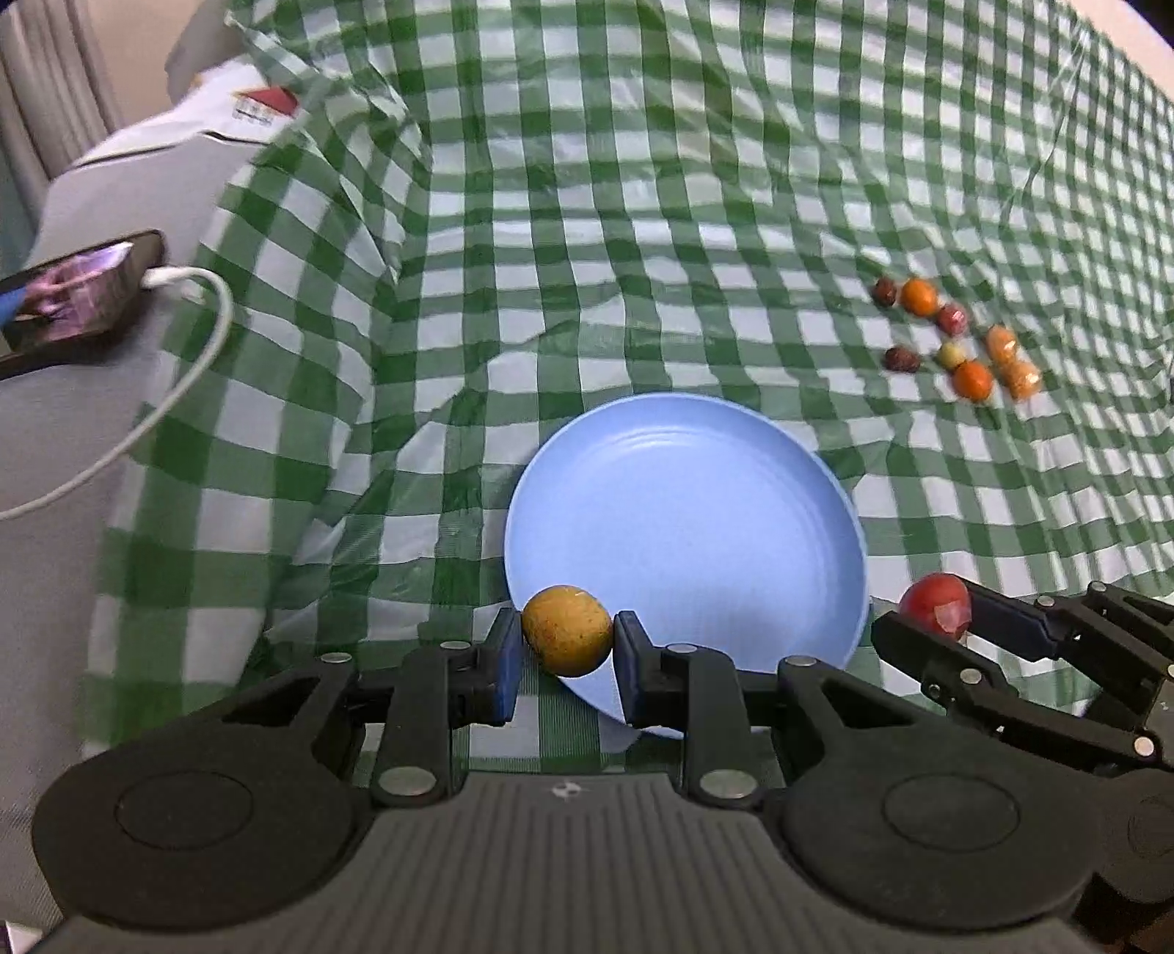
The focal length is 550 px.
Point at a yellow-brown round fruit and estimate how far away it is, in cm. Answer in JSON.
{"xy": [566, 639], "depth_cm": 13.4}
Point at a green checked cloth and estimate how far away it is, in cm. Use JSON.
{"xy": [661, 221], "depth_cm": 45.2}
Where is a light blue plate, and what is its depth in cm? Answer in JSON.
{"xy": [690, 514], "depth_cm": 30.6}
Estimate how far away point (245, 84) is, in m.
0.287
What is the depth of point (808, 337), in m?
0.394
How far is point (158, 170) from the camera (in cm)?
22.7
